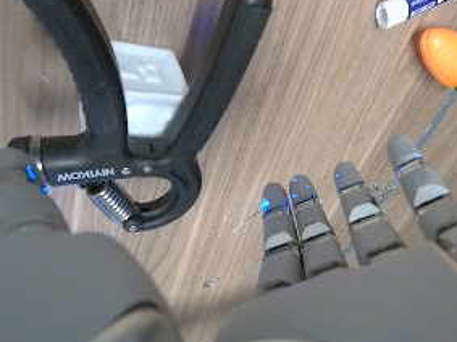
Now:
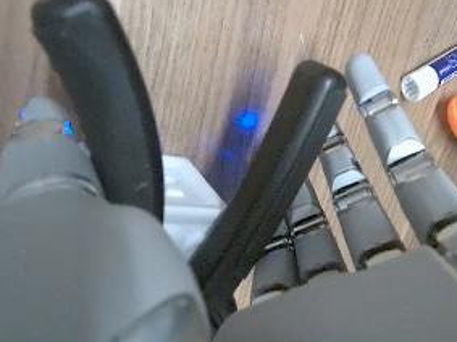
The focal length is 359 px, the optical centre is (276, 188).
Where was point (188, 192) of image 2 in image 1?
[164, 80]
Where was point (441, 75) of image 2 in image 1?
[412, 6]
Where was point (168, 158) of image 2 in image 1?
[157, 50]
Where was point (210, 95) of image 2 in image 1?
[194, 0]
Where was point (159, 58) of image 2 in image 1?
out of view
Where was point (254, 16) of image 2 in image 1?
out of view
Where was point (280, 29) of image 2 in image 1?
out of view
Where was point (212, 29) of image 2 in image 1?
out of view
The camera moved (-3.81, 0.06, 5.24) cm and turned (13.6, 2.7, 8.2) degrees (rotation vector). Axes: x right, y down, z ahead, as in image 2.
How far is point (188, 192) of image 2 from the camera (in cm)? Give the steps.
Match in image 1: (164, 80)
Lens distortion: small, but non-square pixels can throw off triangulation
Estimated depth ≈ 16.0 cm
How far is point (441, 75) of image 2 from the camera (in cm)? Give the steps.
Match in image 1: (412, 6)
Lens distortion: small, but non-square pixels can throw off triangulation
Estimated depth ≈ 24.7 cm
